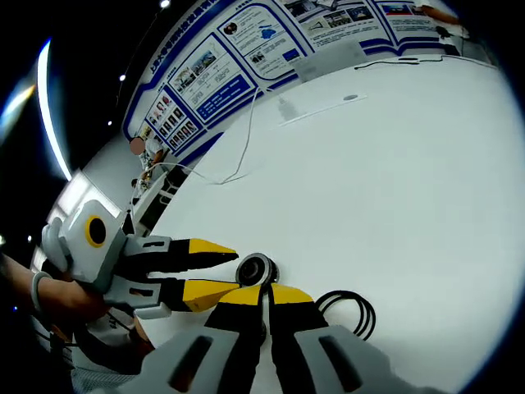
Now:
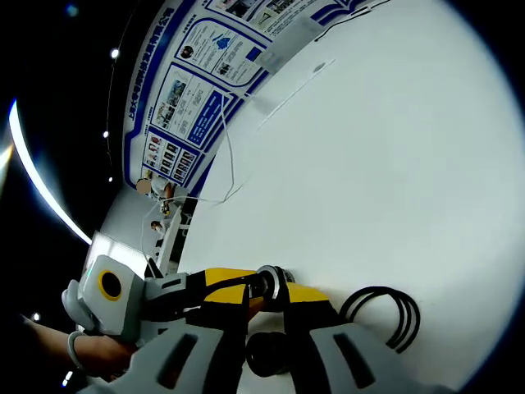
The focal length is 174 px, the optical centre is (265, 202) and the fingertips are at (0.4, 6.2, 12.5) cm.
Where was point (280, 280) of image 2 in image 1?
[269, 268]
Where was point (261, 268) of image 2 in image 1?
[253, 254]
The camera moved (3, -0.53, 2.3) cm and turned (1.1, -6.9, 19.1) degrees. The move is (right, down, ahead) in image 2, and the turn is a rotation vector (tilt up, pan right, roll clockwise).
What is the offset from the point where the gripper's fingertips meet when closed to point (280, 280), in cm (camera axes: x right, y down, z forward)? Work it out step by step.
In image 1: (269, 268)
Lens distortion: small
Without the rotation = (269, 268) rotated by (-1.1, 6.9, -19.1) degrees = (312, 264)
Shift in x = 312 - 280 = 32 px
Pixels from centre = 312 - 265 = 47 px
Depth = (focal length · move right - pixels from centre · move ahead) / shift = (174 · 3 - 47 · 2.3) / 32 = (522 - 108.1) / 32 = 413.9 / 32 = 12.9 cm
Right of the camera ≈ 1.2 cm
Down from the camera ≈ 6.2 cm
From the fingertips = (right, down, depth) - fingertips = (1.2, 6.2, 12.9) - (0.4, 6.2, 12.5) = (0.8, 0.0, 0.4) cm
Between the fingers? yes
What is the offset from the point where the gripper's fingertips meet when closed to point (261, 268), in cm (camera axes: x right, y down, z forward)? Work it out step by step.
In image 1: (253, 254)
Lens distortion: small
Without the rotation = (253, 254) rotated by (-1.1, 6.9, -19.1) degrees = (292, 255)
Shift in x = 292 - 261 = 31 px
Pixels from centre = 292 - 265 = 27 px
Depth = (focal length · move right - pixels from centre · move ahead) / shift = (174 · 3 - 27 · 2.3) / 31 = (522 - 62.1) / 31 = 459.9 / 31 = 14.8 cm
Right of the camera ≈ -0.4 cm
Down from the camera ≈ 5.9 cm
From the fingertips = (right, down, depth) - fingertips = (-0.4, 5.9, 14.8) - (0.4, 6.2, 12.5) = (-0.8, -0.3, 2.3) cm
Between the fingers? no
